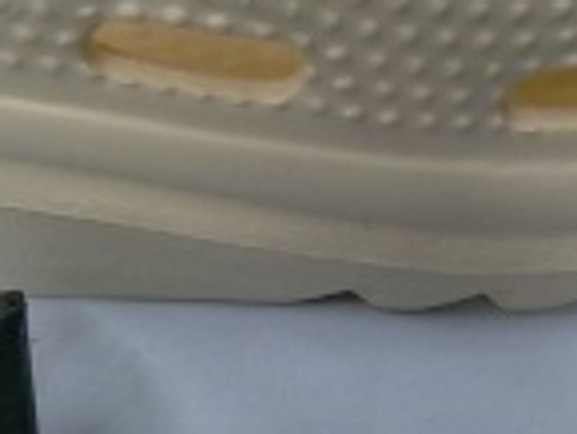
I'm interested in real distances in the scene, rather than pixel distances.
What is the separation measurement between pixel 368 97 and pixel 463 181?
14 mm

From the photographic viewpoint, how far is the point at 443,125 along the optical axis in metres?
0.08

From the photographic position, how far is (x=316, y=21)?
7.2cm

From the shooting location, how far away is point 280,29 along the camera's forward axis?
7.3 cm

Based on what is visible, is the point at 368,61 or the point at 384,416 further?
the point at 384,416

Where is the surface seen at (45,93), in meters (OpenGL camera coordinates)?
(-0.021, 0.011, -0.080)

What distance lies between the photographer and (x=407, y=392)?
10.4cm

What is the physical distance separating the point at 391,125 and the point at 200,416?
0.149 ft

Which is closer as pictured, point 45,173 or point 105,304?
point 45,173

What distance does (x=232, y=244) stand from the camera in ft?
0.31

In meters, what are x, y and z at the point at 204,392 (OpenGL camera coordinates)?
(-0.010, -0.021, -0.106)

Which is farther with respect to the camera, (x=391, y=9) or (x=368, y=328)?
(x=368, y=328)

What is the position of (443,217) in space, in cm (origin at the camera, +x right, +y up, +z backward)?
(1.6, 0.0, -8.7)

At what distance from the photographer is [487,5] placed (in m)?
0.07

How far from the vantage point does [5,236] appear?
0.298 ft

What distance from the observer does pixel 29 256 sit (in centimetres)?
9.5

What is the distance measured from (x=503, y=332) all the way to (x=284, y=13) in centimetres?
5.4

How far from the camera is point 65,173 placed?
8.7 centimetres

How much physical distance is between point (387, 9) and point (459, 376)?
0.169 ft

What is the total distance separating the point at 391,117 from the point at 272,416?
0.04m
